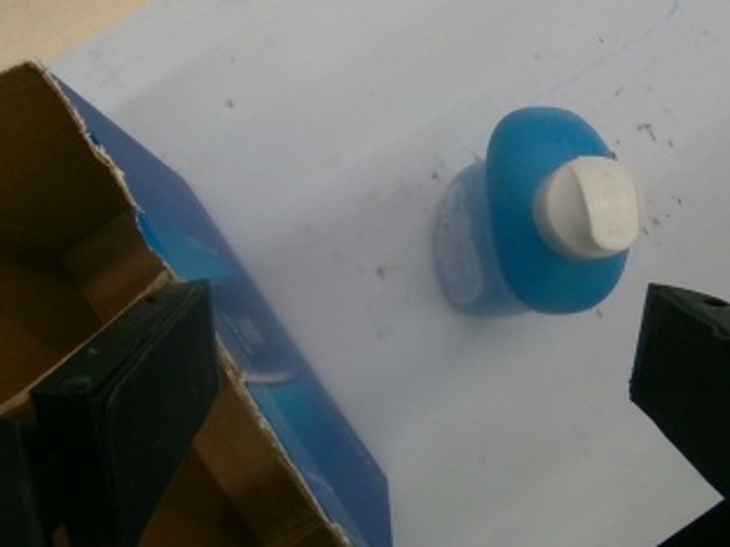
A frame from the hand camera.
the spot at pixel x=576, y=38 range from camera (cm) ... 35.5
depth diff the box at x=26, y=260 - the bottle at x=543, y=211 (cm) ... 13.3
camera depth of the spot at pixel x=66, y=438 (cm) ... 6.3
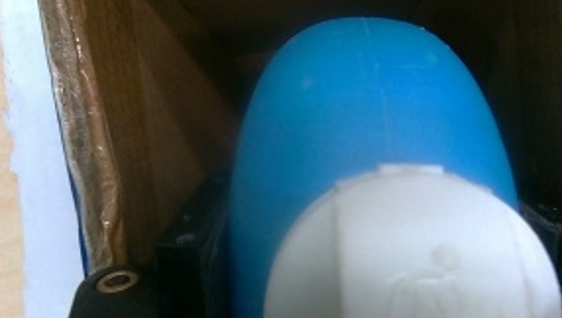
the brown cardboard walls at x=101, y=112 range from camera (cm) ... 8.3
depth diff the spot at pixel x=44, y=152 - the spot at pixel x=63, y=32 (cm) ... 18.7
camera depth of the spot at pixel x=443, y=258 (cm) ... 5.2
